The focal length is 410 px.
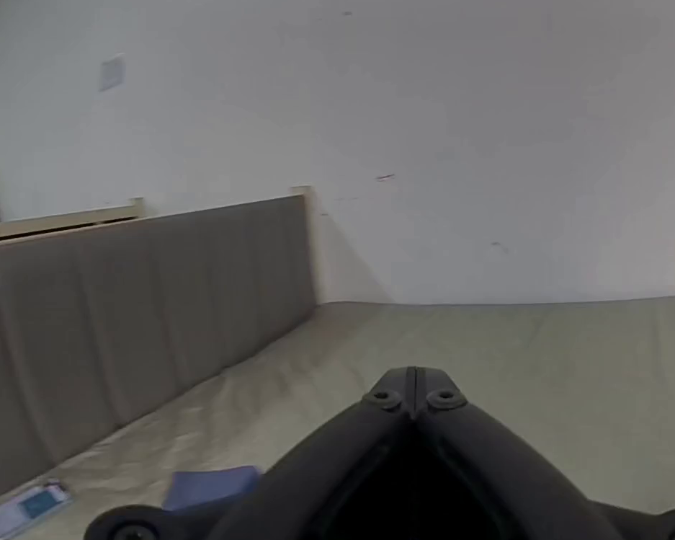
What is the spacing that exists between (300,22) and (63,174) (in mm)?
1716

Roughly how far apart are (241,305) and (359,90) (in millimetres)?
727

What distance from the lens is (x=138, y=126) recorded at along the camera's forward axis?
5.375ft

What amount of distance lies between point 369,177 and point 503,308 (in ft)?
1.852

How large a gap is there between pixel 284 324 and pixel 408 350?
1.280 feet

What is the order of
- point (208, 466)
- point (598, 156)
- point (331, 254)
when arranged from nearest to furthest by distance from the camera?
point (208, 466), point (598, 156), point (331, 254)

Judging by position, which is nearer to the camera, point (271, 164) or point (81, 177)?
point (271, 164)

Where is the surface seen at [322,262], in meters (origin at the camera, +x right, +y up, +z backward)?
(-0.051, 0.023, -1.380)

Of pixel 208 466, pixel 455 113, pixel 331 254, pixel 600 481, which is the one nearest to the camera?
pixel 600 481

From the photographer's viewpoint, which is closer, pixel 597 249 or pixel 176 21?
pixel 597 249

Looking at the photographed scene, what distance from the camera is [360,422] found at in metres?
0.087

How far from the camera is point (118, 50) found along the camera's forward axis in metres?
1.614

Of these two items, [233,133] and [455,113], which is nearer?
[455,113]

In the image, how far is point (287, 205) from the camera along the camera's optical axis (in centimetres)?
119.1

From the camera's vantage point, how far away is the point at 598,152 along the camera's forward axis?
919mm

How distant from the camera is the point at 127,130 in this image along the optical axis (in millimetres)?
1678

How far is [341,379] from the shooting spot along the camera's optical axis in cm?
82.5

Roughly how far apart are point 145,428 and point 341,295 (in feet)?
2.673

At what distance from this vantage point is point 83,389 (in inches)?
24.15

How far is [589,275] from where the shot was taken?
3.323 ft

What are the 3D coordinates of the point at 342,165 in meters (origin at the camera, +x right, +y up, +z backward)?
(0.012, 0.328, -1.264)

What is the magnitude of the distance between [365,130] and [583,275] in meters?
0.786

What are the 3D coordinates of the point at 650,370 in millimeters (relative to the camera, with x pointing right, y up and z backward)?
(566, -218, -604)
